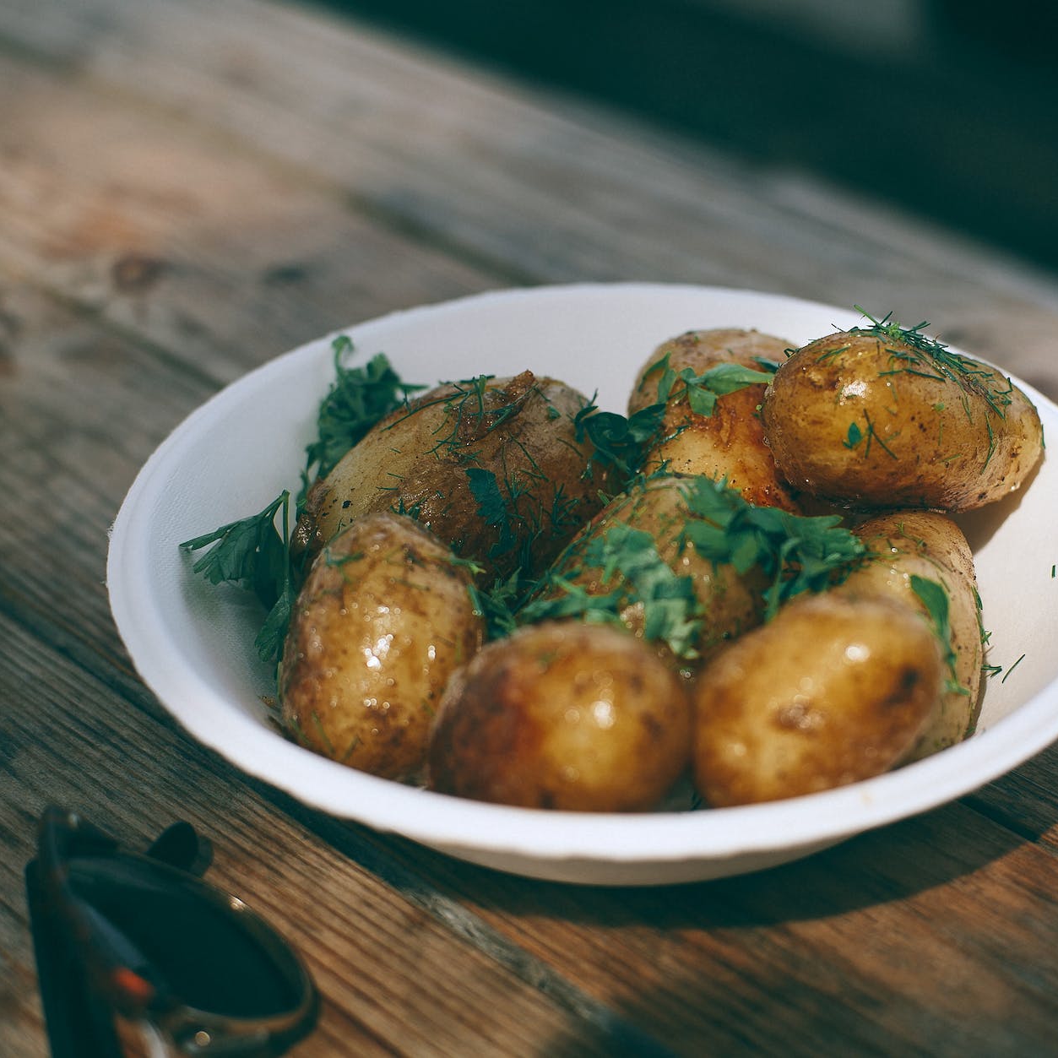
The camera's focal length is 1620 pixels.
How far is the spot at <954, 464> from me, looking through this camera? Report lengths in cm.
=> Roughly 28 cm.
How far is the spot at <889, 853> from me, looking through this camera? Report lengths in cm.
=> Roughly 26 cm.
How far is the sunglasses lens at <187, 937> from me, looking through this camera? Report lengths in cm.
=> Roughly 24 cm.
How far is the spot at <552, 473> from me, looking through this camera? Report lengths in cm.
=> Roughly 30 cm.
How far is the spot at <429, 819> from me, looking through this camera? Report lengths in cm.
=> Roughly 22 cm.
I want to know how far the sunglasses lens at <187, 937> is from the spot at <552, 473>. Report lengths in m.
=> Roughly 0.10 m.
